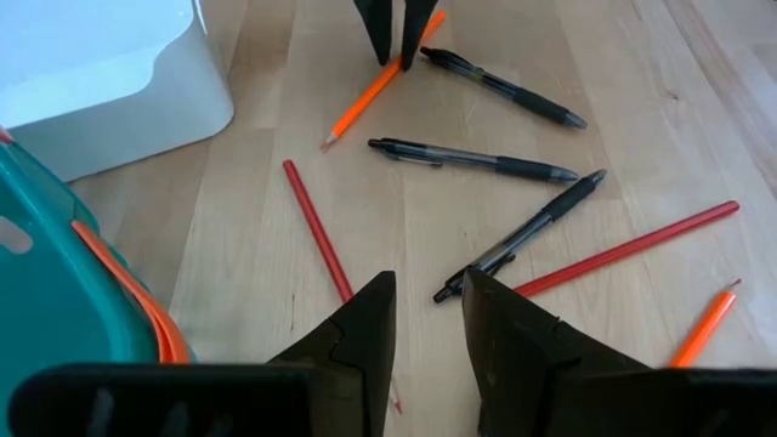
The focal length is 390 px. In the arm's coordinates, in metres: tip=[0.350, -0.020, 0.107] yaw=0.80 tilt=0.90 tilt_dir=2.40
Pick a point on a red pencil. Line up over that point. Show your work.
Red pencil: pixel (726, 208)
Spot straight below the gripper: (419, 372)
Gap right in the image ≈ 0.196 m
Gap up in the image ≈ 0.094 m
Image right, in the arm's axes = (cos(yaw), sin(yaw)) = (cos(0.80), sin(0.80)) = (0.697, 0.717)
Image up, in the arm's axes = (-sin(yaw), cos(yaw)) = (-0.717, 0.697)
Move = gap right * image right + gap up * image up = 0.196 * (0.697, 0.717) + 0.094 * (-0.717, 0.697) = (0.069, 0.206) m
New position = tip + move = (0.350, -0.020) + (0.069, 0.206) = (0.419, 0.186) m
Distance to move = sqrt(0.069^2 + 0.206^2) = 0.217 m
Lined up already (within 0.02 m)? 0.217 >= 0.02, so no
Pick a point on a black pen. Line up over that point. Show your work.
Black pen: pixel (500, 254)
Spot straight below the gripper: (419, 372)
Gap right in the image ≈ 0.050 m
Gap up in the image ≈ 0.064 m
Image right, in the arm's axes = (cos(yaw), sin(yaw)) = (cos(0.80), sin(0.80)) = (0.697, 0.717)
Image up, in the arm's axes = (-sin(yaw), cos(yaw)) = (-0.717, 0.697)
Move = gap right * image right + gap up * image up = 0.050 * (0.697, 0.717) + 0.064 * (-0.717, 0.697) = (-0.011, 0.080) m
New position = tip + move = (0.350, -0.020) + (-0.011, 0.080) = (0.339, 0.060) m
Distance to move = sqrt((-0.011)^2 + 0.080^2) = 0.081 m
Lined up already (within 0.02 m)? 0.081 >= 0.02, so no
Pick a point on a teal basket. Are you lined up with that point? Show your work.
Teal basket: pixel (74, 321)
Spot straight below the gripper: (419, 372)
Gap right in the image ≈ -0.200 m
Gap up in the image ≈ 0.028 m
Image right, in the arm's axes = (cos(yaw), sin(yaw)) = (cos(0.80), sin(0.80)) = (0.697, 0.717)
Image up, in the arm's axes = (-sin(yaw), cos(yaw)) = (-0.717, 0.697)
Move = gap right * image right + gap up * image up = -0.200 * (0.697, 0.717) + 0.028 * (-0.717, 0.697) = (-0.159, -0.124) m
New position = tip + move = (0.350, -0.020) + (-0.159, -0.124) = (0.191, -0.144) m
Distance to move = sqrt((-0.159)^2 + (-0.124)^2) = 0.202 m
Lined up (within 0.02 m)? 0.202 >= 0.02, so no
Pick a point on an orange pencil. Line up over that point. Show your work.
Orange pencil: pixel (390, 72)
Spot straight below the gripper: (419, 372)
Gap right in the image ≈ -0.015 m
Gap up in the image ≈ 0.224 m
Image right, in the arm's axes = (cos(yaw), sin(yaw)) = (cos(0.80), sin(0.80)) = (0.697, 0.717)
Image up, in the arm's axes = (-sin(yaw), cos(yaw)) = (-0.717, 0.697)
Move = gap right * image right + gap up * image up = -0.015 * (0.697, 0.717) + 0.224 * (-0.717, 0.697) = (-0.171, 0.145) m
New position = tip + move = (0.350, -0.020) + (-0.171, 0.145) = (0.179, 0.125) m
Distance to move = sqrt((-0.171)^2 + 0.145^2) = 0.224 m
Lined up already (within 0.02 m)? 0.224 >= 0.02, so no
